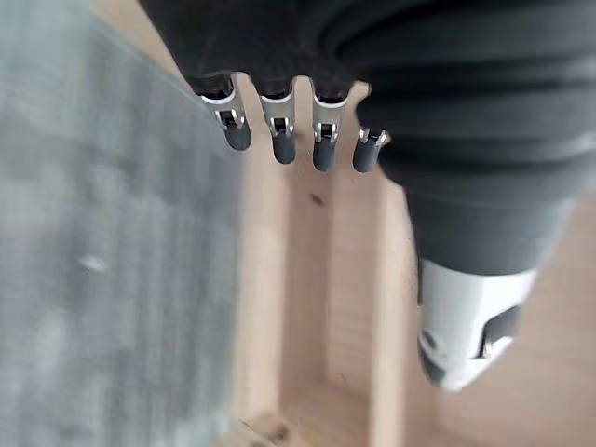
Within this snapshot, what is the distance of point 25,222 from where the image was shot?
1.693 feet

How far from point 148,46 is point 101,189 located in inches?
12.31

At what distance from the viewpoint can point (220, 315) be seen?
794mm

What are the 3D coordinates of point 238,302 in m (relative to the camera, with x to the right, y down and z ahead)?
(-0.189, 0.181, 0.829)

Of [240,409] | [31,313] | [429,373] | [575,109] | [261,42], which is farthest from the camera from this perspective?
[240,409]

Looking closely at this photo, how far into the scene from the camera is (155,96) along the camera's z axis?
0.681m

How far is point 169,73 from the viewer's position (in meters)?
0.677

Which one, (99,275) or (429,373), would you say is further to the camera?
(99,275)

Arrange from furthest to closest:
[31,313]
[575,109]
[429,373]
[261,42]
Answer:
[31,313] > [429,373] > [261,42] > [575,109]

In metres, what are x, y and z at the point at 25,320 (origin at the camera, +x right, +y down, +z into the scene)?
(-0.490, 0.145, 0.510)

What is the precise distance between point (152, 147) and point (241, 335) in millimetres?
530

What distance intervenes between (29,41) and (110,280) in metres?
0.463

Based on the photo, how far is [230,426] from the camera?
0.811 m

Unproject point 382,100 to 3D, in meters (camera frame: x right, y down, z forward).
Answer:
(0.016, -0.028, 0.060)

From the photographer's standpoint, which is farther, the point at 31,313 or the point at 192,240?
the point at 192,240

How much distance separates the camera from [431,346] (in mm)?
90

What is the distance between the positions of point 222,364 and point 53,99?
27.47 inches

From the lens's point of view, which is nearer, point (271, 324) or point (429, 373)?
point (429, 373)

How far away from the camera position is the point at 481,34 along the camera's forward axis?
0.046m

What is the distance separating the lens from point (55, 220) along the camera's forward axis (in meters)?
0.546

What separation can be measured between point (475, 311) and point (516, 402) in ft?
2.841

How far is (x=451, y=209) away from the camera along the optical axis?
2.41 inches

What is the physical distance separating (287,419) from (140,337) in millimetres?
465
